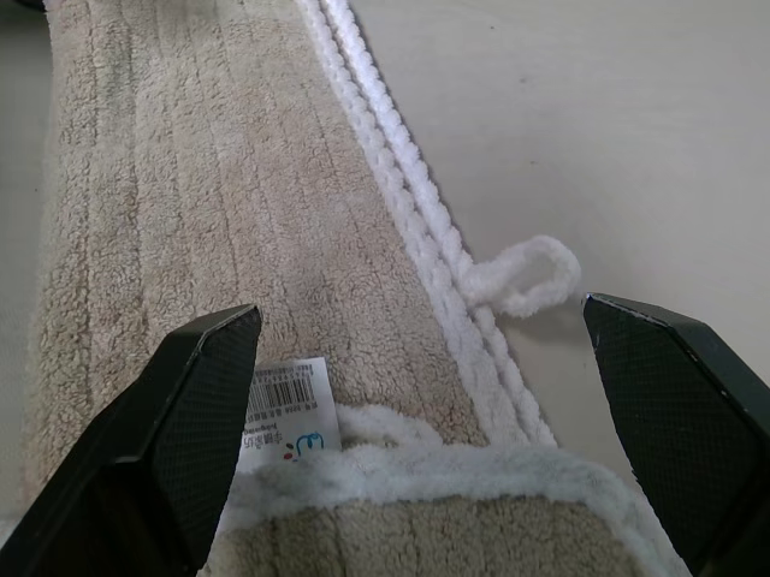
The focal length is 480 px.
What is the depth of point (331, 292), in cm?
13.2
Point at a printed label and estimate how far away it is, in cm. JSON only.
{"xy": [289, 403], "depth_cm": 10.8}
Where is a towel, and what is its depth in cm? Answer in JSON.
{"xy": [179, 180], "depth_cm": 15.1}
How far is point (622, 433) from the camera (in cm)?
8.5
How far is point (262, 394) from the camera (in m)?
0.108
